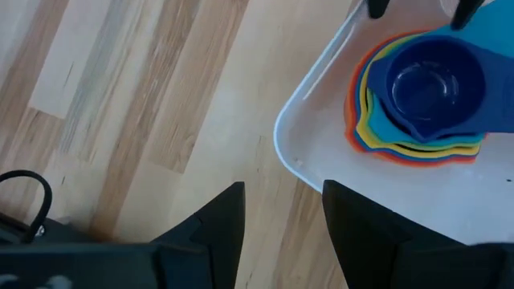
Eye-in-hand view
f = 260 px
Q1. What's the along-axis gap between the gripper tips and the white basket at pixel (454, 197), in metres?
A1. 0.107 m.

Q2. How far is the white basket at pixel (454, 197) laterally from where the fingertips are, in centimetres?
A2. 16.5 cm right.

